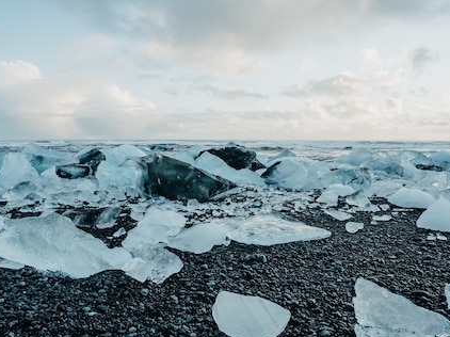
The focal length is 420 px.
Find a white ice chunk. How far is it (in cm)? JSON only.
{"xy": [52, 247], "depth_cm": 286.6}
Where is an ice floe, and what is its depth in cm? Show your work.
Location: (248, 317)
Opposite edges: (212, 309), (286, 325)
Size in the image = sqrt((286 - 212)^2 + (325 - 309)^2) = 76 px
Actual size: about 38.0 cm
Distance = focal length * actual size / size in the image = 420 * 38.0 / 76 = 210.0 cm
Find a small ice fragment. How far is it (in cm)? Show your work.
Location: (395, 318)
Opposite edges: (354, 304), (448, 336)
Size in the image = sqrt((448 - 354)^2 + (336 - 304)^2) = 99 px
Actual size: about 49.5 cm
Distance = focal length * actual size / size in the image = 420 * 49.5 / 99 = 210.0 cm
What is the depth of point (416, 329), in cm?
204.3
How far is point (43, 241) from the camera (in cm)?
289.9
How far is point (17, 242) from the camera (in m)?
2.862
